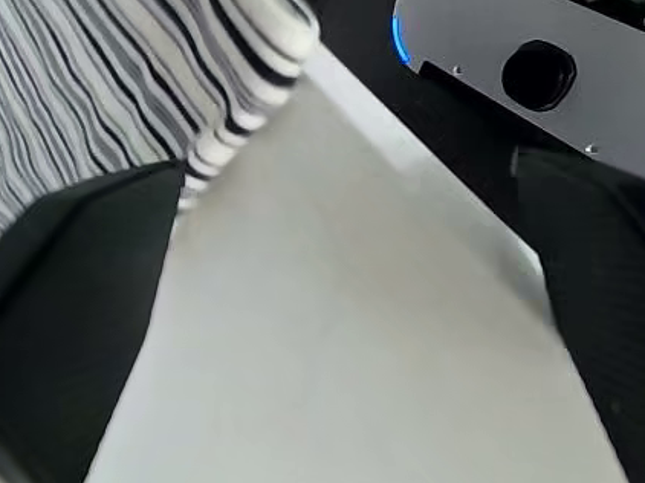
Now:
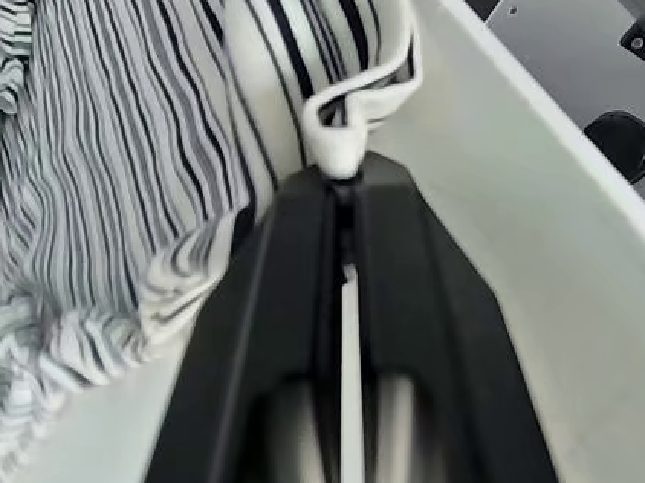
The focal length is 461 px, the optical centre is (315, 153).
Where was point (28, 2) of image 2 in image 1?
out of view
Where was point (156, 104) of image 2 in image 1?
[65, 116]
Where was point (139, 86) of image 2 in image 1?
[50, 104]
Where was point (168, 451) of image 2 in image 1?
on the gripper
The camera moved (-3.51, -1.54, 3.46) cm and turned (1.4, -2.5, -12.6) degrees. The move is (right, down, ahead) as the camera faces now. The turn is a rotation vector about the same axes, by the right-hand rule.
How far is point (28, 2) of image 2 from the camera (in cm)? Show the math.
In image 1: out of view, so can't triangulate
Depth by eye: about 29.3 cm
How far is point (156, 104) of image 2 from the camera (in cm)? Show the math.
In image 1: (65, 116)
Lens distortion: small
Without the rotation = (65, 116) rotated by (-1.4, 2.5, 12.6) degrees = (103, 78)
Disparity in x = 103 - 156 = -53 px
Pixels from centre = 103 - 315 = -212 px
Depth = (focal length * move right - pixels from centre * move ahead) / disparity = (461 * (-3.51) - (-212) * 3.46) / (-53) = (-1618.11 - (-733.52)) / (-53) = -884.59 / (-53) = 16.7 cm
